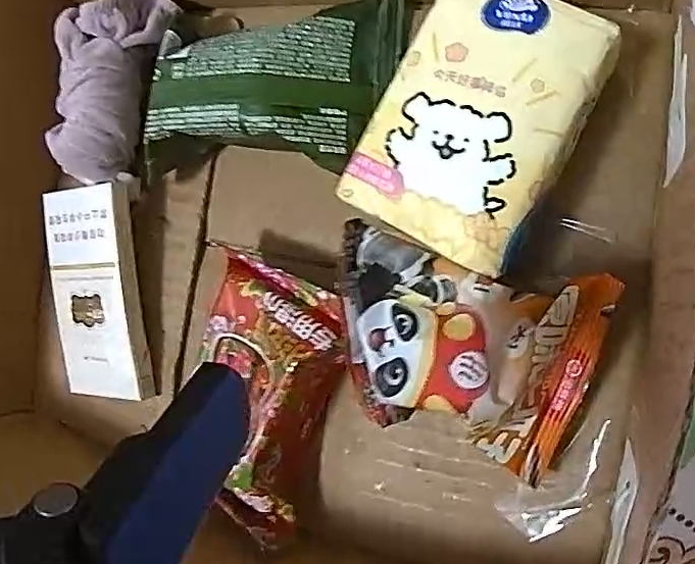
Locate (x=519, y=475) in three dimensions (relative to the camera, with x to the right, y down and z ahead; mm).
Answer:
(60, 73, 218)

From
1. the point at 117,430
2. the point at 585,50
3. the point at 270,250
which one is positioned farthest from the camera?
the point at 117,430

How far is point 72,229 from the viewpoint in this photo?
305mm

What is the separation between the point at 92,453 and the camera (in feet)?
1.043

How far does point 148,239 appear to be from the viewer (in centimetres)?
31.8

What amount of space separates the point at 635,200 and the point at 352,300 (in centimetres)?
11.1

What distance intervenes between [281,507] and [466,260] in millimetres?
134

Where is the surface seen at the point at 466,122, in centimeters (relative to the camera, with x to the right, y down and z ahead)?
(3.8, -5.1, 19.4)

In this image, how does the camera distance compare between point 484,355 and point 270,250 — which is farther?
point 270,250

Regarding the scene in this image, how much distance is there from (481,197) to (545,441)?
0.090 m

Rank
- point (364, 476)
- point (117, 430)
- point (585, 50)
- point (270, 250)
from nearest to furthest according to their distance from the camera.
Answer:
point (585, 50)
point (364, 476)
point (270, 250)
point (117, 430)

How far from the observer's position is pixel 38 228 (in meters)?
0.349

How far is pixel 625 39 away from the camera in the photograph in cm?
21.4

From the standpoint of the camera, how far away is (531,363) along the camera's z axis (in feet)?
0.627

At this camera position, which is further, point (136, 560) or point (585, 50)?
point (585, 50)

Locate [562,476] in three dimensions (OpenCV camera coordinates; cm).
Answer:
(7.9, 7.8, 22.4)

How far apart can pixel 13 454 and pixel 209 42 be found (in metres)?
0.230

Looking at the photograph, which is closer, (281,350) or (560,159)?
(560,159)

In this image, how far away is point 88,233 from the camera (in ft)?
0.980

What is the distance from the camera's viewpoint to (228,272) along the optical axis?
268 mm

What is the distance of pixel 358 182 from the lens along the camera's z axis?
0.213m

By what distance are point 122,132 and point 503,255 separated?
20.0cm

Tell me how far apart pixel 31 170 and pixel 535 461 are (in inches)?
12.23
